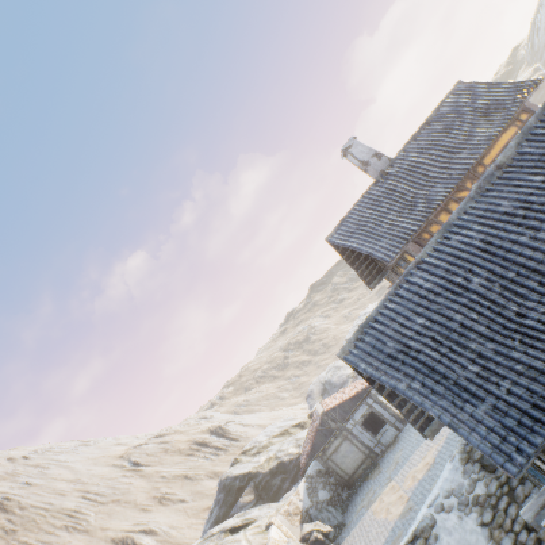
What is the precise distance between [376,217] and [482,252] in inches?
422

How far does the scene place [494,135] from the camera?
62.9ft

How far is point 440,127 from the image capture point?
21.4 metres

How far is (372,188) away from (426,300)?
12691 mm

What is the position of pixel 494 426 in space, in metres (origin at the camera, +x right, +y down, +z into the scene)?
(3.50, 2.49, 7.47)

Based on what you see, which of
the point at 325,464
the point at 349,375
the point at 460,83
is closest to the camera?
the point at 460,83

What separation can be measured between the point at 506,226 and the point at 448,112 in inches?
553

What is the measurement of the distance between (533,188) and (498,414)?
507cm

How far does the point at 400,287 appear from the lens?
33.5 feet

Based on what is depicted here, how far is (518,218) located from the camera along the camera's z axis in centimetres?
974

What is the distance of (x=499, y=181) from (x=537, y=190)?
84cm

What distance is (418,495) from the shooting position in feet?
64.3

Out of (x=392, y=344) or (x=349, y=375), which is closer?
(x=392, y=344)

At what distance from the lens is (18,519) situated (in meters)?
60.1

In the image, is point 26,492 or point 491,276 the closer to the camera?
point 491,276

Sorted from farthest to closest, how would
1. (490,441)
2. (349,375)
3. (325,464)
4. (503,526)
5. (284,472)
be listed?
(349,375) → (284,472) → (325,464) → (503,526) → (490,441)

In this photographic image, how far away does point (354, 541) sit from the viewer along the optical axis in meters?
21.9

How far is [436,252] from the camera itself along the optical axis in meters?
10.3

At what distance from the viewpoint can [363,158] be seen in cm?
2220

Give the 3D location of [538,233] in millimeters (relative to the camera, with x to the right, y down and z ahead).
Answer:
(5164, -769, 9343)

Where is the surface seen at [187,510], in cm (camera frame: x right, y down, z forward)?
(-1155, 3151, 5574)

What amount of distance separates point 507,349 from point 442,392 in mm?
1343

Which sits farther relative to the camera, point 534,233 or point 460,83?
point 460,83
